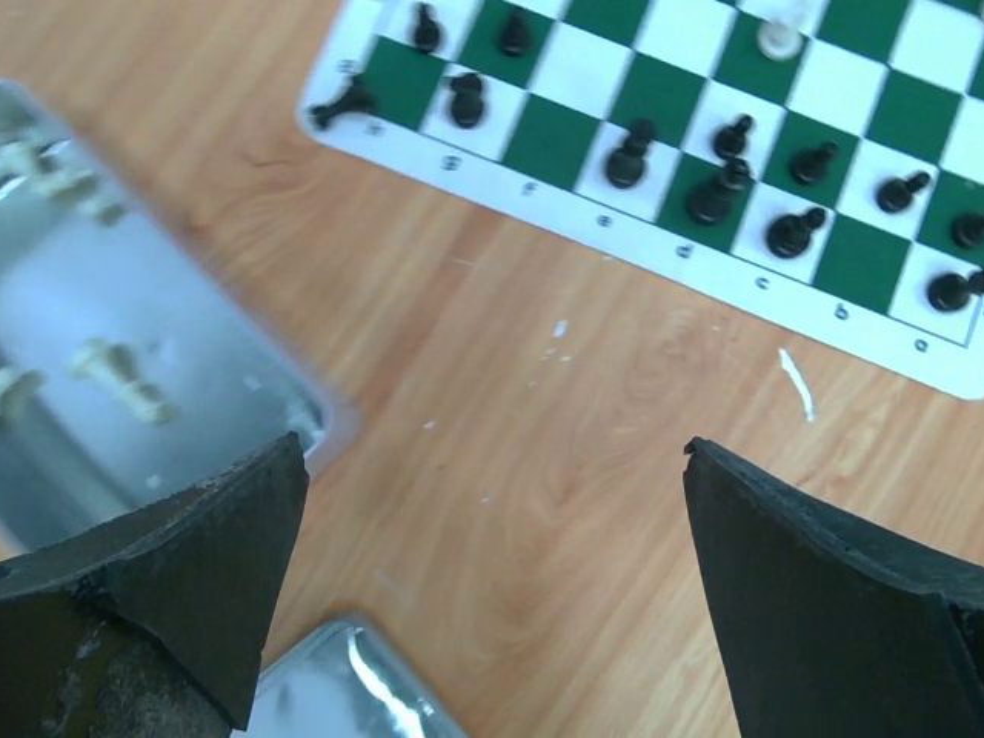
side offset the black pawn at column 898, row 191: 7 inches to the right
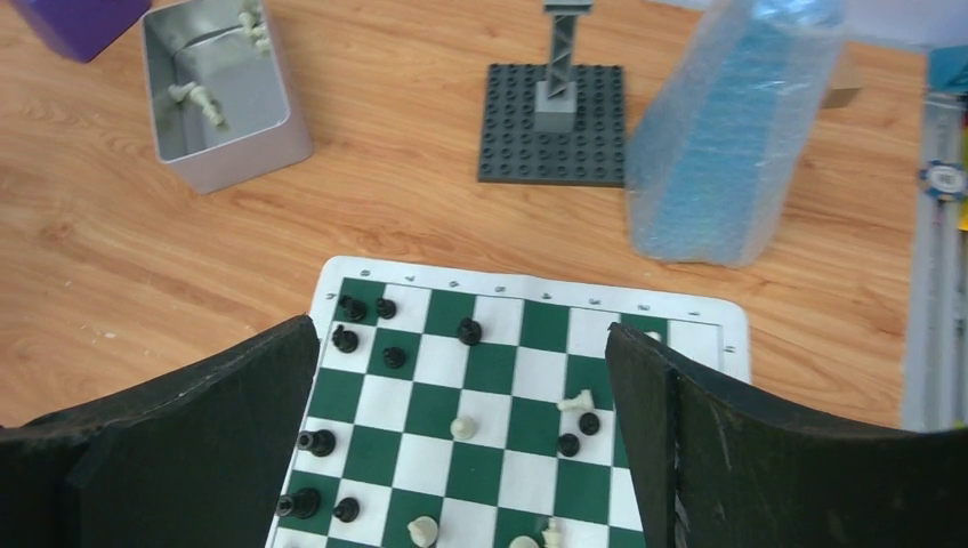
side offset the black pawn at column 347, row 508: 3 inches to the left
